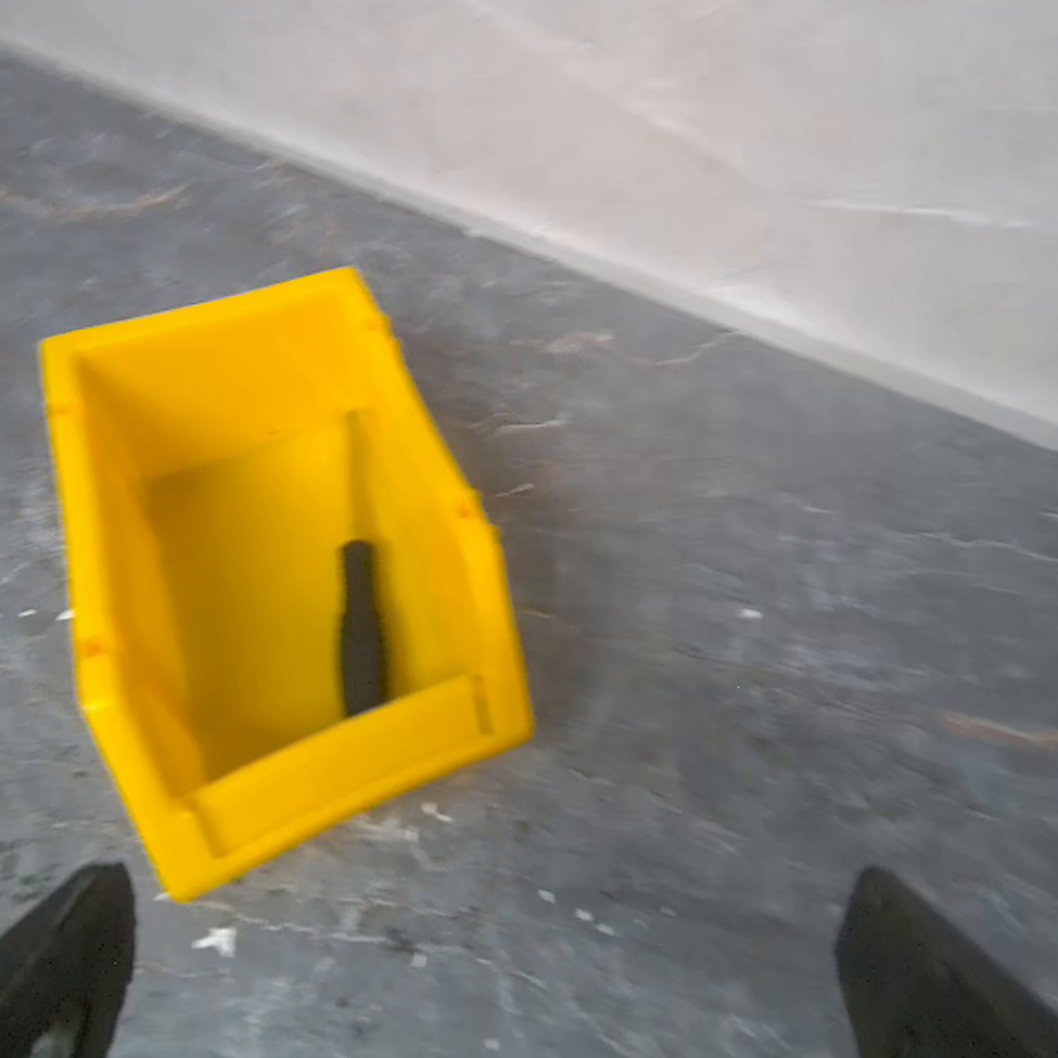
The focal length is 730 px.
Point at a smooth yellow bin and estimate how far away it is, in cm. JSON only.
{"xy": [247, 443], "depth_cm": 32.7}
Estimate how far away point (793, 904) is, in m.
0.24
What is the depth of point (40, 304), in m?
0.38
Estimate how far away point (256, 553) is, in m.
0.30
